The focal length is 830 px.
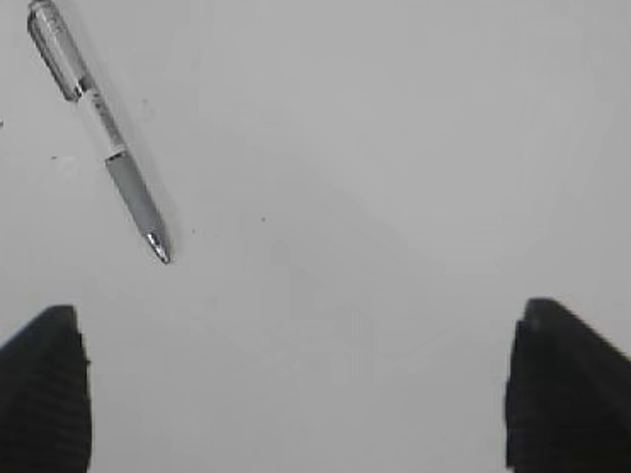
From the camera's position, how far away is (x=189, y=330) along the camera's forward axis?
396mm

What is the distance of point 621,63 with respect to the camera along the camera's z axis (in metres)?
0.41

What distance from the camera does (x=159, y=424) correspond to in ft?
1.29

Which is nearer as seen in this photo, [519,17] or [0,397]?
[0,397]

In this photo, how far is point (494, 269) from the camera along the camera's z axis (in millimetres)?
404

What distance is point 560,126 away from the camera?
0.41 m

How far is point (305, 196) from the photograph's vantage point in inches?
15.73

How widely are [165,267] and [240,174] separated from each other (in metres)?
0.06

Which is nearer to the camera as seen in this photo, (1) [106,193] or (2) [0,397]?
(2) [0,397]

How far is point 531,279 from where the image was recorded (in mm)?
405

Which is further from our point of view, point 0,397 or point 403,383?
point 403,383

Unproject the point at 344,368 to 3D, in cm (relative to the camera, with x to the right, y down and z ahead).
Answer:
(1.3, 6.1, 40.0)

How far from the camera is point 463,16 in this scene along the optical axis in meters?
0.41

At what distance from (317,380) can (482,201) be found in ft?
0.38

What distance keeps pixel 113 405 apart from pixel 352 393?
111 millimetres

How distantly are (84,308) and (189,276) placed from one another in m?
0.05

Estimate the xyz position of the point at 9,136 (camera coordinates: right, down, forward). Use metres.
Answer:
(-0.145, -0.047, 0.392)

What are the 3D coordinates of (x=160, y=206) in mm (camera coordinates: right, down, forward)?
(-73, -14, 396)

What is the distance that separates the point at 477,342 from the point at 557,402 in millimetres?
305

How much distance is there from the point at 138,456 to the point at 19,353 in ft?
1.01

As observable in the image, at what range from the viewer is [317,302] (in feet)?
1.31
